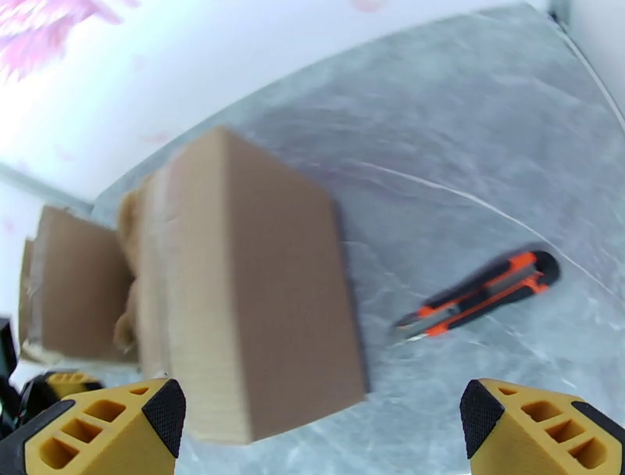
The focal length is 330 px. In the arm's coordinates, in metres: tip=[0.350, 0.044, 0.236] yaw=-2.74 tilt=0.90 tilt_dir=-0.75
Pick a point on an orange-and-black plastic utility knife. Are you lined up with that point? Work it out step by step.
Orange-and-black plastic utility knife: at (526, 274)
Going straight down, the gripper lands at: (434, 357)
Gap right in the image: about 0.094 m
Gap up in the image: about 0.065 m
Image right, in the arm's axes = (cos(yaw), sin(yaw)) = (cos(-2.74), sin(-2.74)) = (-0.920, -0.391)
Image up, in the arm's axes = (-sin(yaw), cos(yaw)) = (0.391, -0.920)
Move = gap right * image right + gap up * image up = 0.094 * (-0.920, -0.391) + 0.065 * (0.391, -0.920) = (-0.061, -0.097) m
New position = tip + move = (0.350, 0.044) + (-0.061, -0.097) = (0.289, -0.053) m
Length of the move = sqrt((-0.061)^2 + (-0.097)^2) = 0.115 m
Lined up (within 0.02 m)? 0.115 >= 0.02, so no
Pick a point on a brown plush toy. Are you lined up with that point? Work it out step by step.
Brown plush toy: at (129, 215)
Going straight down, the gripper lands at: (434, 357)
Gap right in the image: about -0.358 m
Gap up in the image: about 0.174 m
Image right, in the arm's axes = (cos(yaw), sin(yaw)) = (cos(-2.74), sin(-2.74)) = (-0.920, -0.391)
Image up, in the arm's axes = (-sin(yaw), cos(yaw)) = (0.391, -0.920)
Move = gap right * image right + gap up * image up = -0.358 * (-0.920, -0.391) + 0.174 * (0.391, -0.920) = (0.397, -0.020) m
New position = tip + move = (0.350, 0.044) + (0.397, -0.020) = (0.747, 0.024) m
Length of the move = sqrt(0.397^2 + (-0.020)^2) = 0.398 m
Lined up (within 0.02 m)? 0.398 >= 0.02, so no
